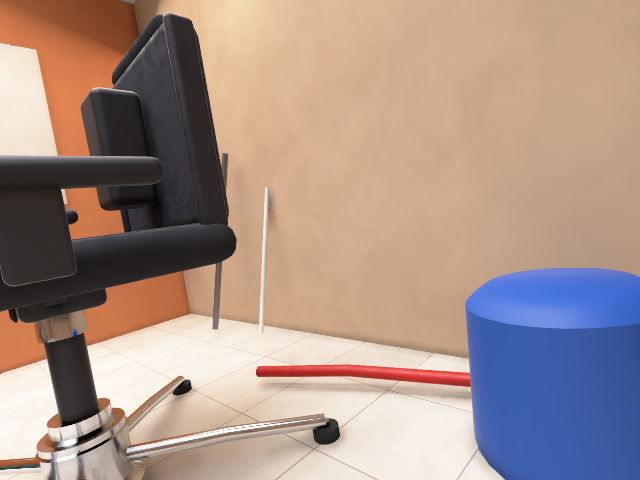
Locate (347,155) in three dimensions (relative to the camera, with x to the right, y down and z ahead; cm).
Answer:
(11.8, -36.3, 154.2)

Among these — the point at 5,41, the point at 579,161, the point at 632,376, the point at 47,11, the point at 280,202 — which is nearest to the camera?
the point at 632,376

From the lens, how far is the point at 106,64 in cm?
259.4

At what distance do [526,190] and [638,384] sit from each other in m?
0.636

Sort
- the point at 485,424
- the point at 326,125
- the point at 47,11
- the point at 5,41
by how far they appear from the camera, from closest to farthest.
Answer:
the point at 485,424 → the point at 326,125 → the point at 5,41 → the point at 47,11

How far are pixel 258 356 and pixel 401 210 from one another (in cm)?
93.6

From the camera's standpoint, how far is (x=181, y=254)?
2.478 ft

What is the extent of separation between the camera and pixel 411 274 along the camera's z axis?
1.412 metres

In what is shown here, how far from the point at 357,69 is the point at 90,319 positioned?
7.550 feet

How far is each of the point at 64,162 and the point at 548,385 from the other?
895mm

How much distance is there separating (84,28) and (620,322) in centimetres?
330.4

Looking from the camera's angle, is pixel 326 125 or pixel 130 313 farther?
pixel 130 313

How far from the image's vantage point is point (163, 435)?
3.660 feet

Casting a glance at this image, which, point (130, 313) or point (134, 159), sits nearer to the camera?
point (134, 159)

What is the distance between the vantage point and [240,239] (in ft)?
7.297

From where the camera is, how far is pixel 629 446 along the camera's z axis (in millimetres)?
597

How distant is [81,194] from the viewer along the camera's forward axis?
2426 millimetres

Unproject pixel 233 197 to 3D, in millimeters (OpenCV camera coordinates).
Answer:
(-532, -262, 2206)

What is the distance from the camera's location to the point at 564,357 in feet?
2.049

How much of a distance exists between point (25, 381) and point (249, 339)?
1165 millimetres

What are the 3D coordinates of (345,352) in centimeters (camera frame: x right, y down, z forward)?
(11.0, 48.6, 154.9)

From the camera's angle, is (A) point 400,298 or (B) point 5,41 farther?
(B) point 5,41

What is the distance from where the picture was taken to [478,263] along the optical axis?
4.009ft
